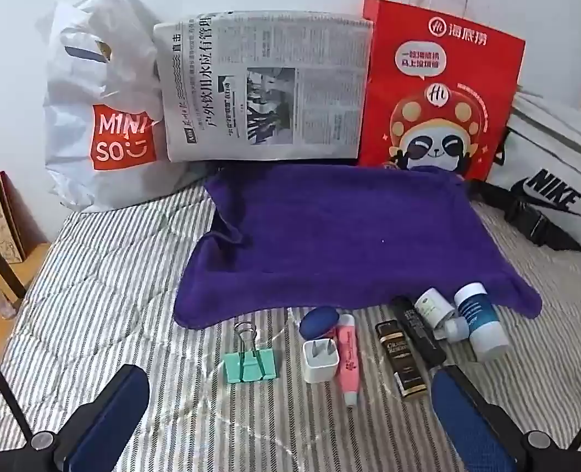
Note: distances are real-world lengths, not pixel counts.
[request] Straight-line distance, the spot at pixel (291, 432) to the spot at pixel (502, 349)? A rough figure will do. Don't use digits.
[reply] Twenty-one centimetres
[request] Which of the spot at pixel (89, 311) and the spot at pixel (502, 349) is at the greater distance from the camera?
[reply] The spot at pixel (89, 311)
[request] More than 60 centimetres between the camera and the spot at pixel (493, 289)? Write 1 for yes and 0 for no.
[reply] 0
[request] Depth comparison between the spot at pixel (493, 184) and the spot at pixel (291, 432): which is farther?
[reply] The spot at pixel (493, 184)
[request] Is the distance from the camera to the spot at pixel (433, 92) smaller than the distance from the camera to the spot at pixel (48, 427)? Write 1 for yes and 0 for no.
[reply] 0
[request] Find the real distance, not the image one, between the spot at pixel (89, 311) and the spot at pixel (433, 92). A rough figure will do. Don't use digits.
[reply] Fifty centimetres
